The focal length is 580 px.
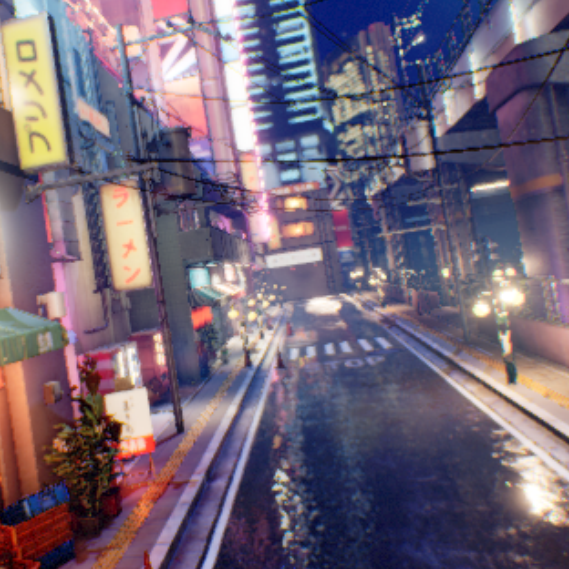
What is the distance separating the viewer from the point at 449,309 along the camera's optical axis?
31287 millimetres

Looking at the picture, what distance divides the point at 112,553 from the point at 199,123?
37.0 meters

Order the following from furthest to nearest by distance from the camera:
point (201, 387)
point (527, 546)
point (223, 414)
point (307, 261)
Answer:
point (307, 261), point (201, 387), point (223, 414), point (527, 546)

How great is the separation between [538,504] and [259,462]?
4.91m

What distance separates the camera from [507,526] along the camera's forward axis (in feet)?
27.3

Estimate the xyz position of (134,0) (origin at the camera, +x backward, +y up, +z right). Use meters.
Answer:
(-41.94, 21.47, -11.47)

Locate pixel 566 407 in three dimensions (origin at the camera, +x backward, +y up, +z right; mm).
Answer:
(-12638, -2343, 5262)

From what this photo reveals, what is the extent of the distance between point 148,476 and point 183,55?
3669cm

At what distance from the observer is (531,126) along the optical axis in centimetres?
1984

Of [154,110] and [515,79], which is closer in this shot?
[515,79]

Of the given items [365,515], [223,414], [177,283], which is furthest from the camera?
[177,283]

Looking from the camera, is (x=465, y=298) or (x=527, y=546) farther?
(x=465, y=298)

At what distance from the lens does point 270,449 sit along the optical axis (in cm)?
1255

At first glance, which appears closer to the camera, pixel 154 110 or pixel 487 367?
pixel 487 367

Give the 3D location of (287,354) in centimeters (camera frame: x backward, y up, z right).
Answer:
(-2588, -299, -11)

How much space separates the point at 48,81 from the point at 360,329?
24.6m

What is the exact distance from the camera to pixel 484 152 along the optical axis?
1301 inches

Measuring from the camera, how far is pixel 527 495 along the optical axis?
9230 mm

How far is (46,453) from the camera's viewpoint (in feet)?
28.0

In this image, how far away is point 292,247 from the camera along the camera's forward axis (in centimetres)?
6755

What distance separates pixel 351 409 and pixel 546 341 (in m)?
5.67

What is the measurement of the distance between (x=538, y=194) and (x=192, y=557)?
16.6m

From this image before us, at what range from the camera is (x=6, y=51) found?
892 centimetres
